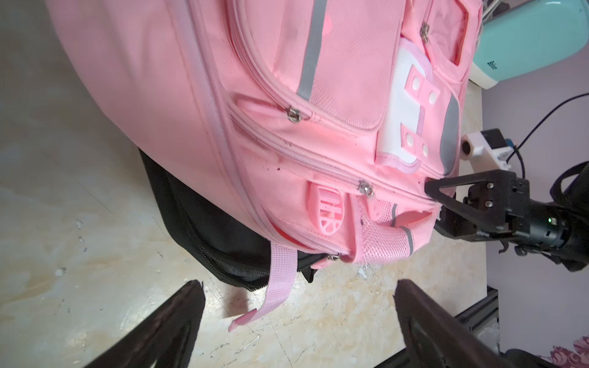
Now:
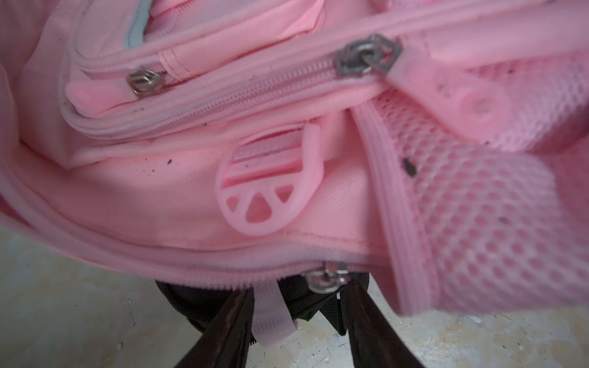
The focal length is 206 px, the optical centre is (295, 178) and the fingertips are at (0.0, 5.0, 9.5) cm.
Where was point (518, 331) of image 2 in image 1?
[379, 284]
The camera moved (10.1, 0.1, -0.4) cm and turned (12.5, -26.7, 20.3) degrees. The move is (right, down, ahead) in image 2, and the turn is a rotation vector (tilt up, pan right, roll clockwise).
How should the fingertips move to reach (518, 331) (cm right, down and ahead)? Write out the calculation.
In image 1: (379, 284)
Lens distortion: small, but non-square pixels can throw off triangulation
Depth ≈ 18.9 cm
Right of the camera ≈ 20.5 cm
Down from the camera ≈ 13.2 cm
From the fingertips = (right, down, depth) − fingertips = (20.5, 13.2, 18.9) − (0.0, 5.0, 9.5) = (20.5, 8.2, 9.4) cm
If I closed now, would that point be between the fingertips? no
